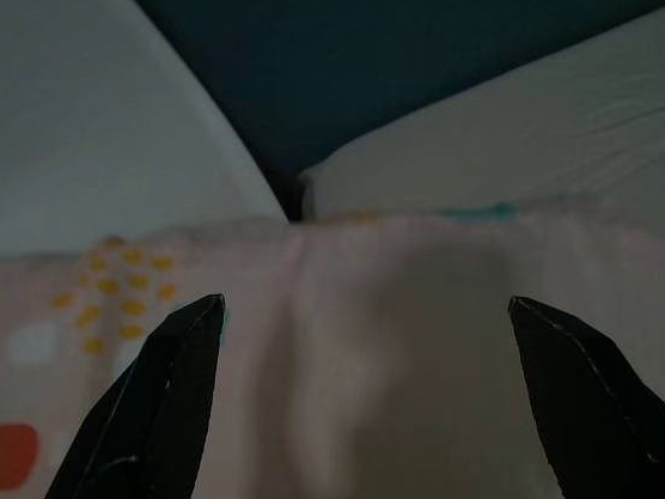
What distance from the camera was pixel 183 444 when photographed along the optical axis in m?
0.081

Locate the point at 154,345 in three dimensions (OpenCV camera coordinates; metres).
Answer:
(-0.031, 0.017, 0.086)

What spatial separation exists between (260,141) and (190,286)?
0.291m

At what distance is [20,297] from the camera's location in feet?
0.669

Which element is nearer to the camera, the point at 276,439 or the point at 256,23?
the point at 276,439

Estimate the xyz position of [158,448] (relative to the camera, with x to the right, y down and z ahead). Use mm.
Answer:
(-26, 29, 71)

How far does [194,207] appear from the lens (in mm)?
400

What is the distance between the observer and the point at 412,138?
1.682 ft

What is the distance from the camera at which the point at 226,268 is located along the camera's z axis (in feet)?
0.658

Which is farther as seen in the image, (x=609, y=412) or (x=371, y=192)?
(x=371, y=192)

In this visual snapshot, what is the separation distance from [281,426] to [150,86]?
0.302m

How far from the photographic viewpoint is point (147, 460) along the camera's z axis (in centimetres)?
6.7

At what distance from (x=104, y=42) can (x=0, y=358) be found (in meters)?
0.254

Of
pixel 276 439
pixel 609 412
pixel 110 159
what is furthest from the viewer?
pixel 110 159

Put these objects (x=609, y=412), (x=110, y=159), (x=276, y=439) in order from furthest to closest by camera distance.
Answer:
(x=110, y=159) > (x=276, y=439) > (x=609, y=412)

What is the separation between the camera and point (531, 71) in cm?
50.4

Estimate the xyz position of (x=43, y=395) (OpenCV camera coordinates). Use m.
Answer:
(-0.107, 0.054, 0.179)

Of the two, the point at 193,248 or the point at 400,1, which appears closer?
the point at 193,248

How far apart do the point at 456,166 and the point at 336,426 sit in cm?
37.8

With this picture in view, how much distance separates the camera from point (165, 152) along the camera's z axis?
1.277 ft

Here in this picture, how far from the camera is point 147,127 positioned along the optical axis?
38.0 cm

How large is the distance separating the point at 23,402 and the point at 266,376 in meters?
0.091

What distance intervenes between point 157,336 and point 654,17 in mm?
599
